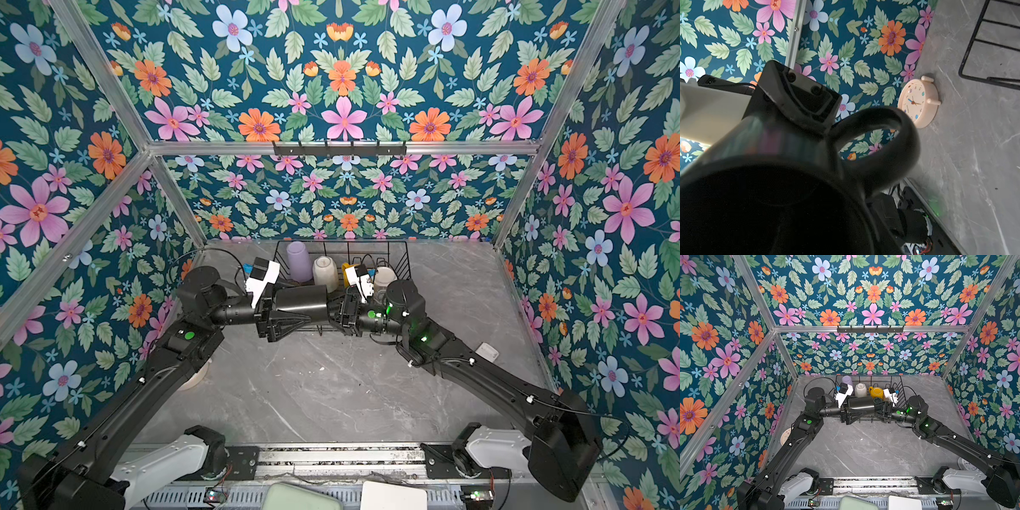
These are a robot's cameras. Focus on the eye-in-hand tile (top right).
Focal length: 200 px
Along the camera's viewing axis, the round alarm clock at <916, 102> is 547 mm out.
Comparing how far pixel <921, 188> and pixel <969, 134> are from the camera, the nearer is pixel <969, 134>.
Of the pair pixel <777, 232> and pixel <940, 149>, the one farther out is pixel <940, 149>.
